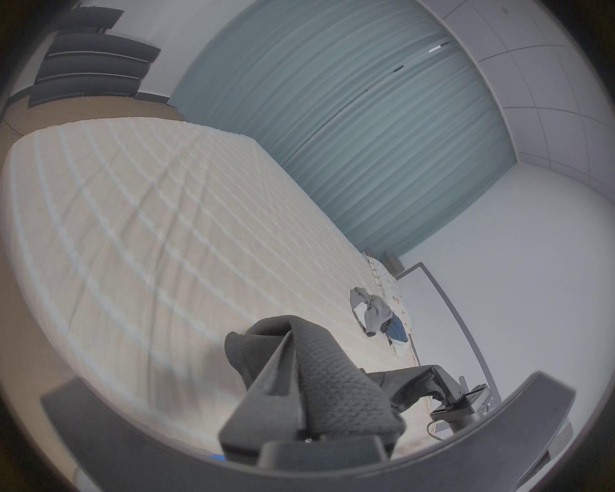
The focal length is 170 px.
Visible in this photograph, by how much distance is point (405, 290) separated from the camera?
4.884ft

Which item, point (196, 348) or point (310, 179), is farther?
point (310, 179)

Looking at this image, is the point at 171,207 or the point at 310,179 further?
the point at 310,179

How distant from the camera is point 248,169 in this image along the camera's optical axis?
2.388 feet

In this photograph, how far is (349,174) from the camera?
1.507 metres

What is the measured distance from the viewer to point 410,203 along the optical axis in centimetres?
158.1

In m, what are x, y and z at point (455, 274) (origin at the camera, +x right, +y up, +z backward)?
(1.353, -0.261, -1.176)

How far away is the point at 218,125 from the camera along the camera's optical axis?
1344 mm

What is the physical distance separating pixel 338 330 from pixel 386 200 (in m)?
1.514

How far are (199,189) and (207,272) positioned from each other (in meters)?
0.254

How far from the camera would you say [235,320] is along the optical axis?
0.275 meters

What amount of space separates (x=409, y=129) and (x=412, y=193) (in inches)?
25.52

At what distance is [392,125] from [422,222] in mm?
1097

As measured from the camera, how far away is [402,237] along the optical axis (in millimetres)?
1792

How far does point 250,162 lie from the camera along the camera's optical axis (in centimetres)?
80.3

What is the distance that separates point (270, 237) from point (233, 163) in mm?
403

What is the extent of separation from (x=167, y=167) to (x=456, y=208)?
246.9 cm

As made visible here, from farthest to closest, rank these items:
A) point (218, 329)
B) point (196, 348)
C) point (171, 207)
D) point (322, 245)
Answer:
point (322, 245)
point (171, 207)
point (218, 329)
point (196, 348)

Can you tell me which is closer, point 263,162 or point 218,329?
point 218,329

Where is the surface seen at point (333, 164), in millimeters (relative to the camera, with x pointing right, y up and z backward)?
(252, 774, -1479)

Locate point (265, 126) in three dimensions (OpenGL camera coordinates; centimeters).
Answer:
(-39.6, 113.1, -134.3)

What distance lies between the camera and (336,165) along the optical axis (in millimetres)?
1480

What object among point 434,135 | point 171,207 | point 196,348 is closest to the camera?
point 196,348
